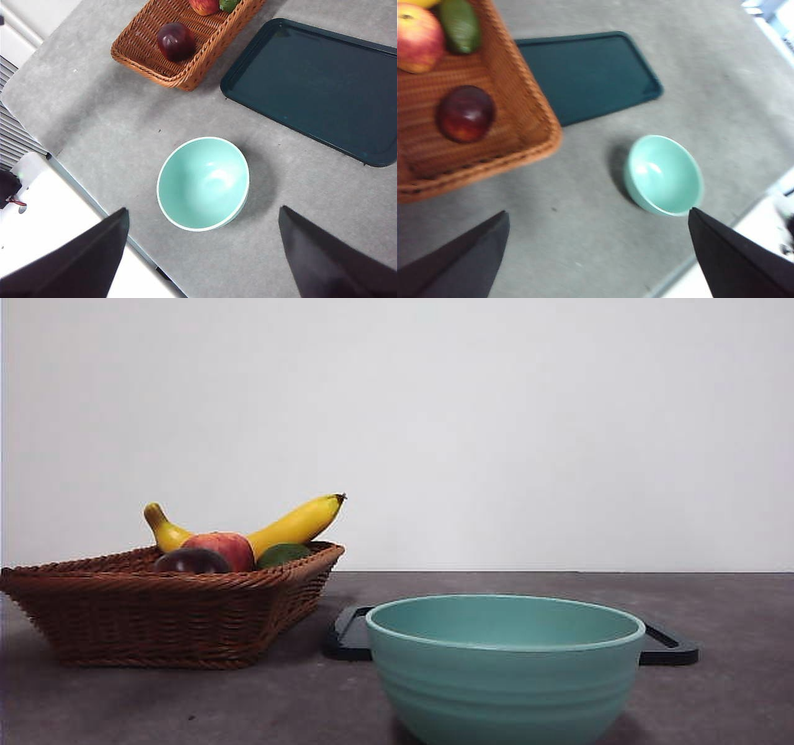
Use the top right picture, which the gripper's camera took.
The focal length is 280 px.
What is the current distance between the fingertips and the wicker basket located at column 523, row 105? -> 11 inches
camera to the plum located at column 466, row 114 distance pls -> 12 inches
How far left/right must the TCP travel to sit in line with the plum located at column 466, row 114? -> 6 inches to the left
